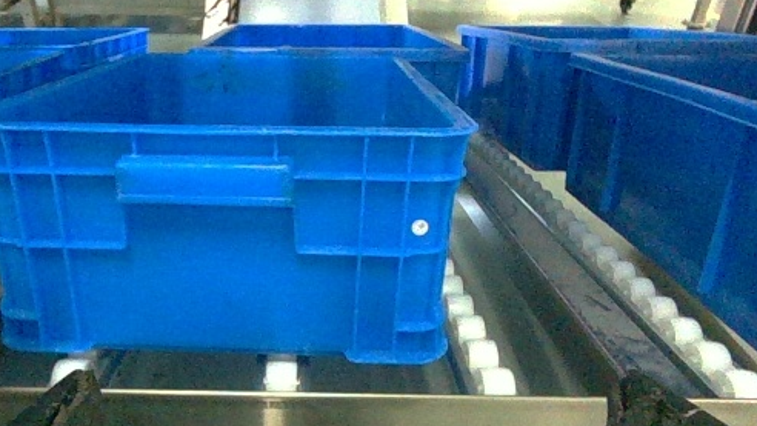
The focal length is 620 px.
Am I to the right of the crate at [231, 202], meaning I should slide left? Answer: Yes.
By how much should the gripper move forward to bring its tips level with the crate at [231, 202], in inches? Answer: Approx. 9.8 inches.
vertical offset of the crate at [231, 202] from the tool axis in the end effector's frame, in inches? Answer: 3.3 inches down.
